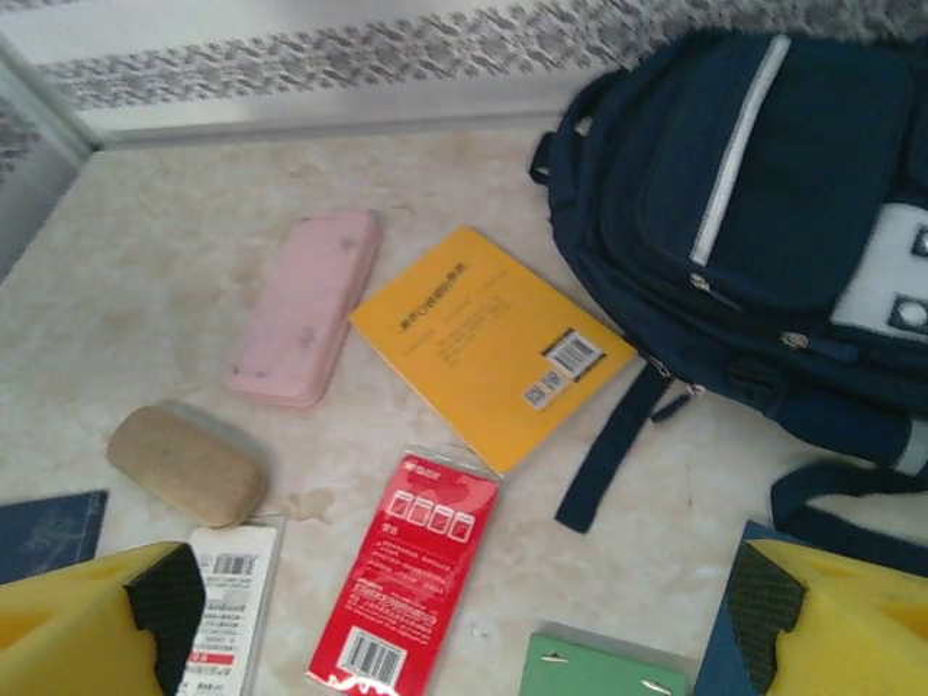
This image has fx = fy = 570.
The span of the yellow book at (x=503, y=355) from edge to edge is 0.140 m.
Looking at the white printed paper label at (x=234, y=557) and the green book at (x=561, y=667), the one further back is the white printed paper label.
